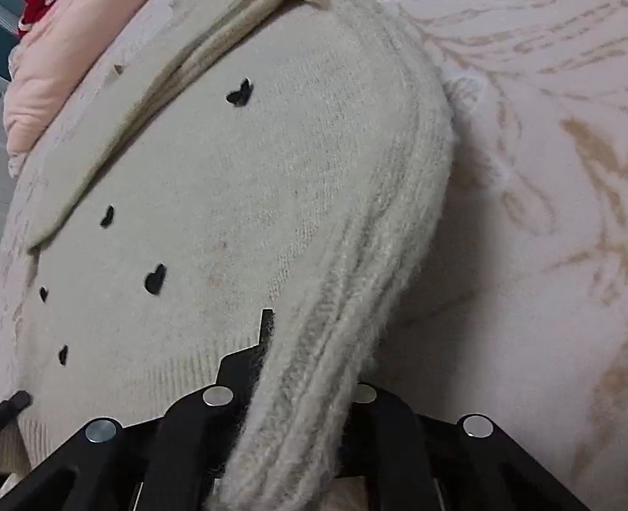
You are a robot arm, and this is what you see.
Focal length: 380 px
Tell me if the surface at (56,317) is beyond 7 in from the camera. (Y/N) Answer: Y
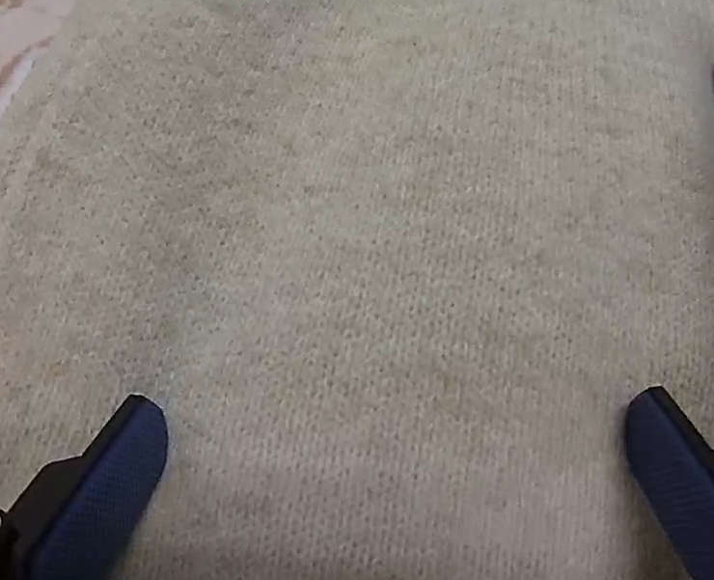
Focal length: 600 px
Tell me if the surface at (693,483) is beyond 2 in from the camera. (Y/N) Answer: Y
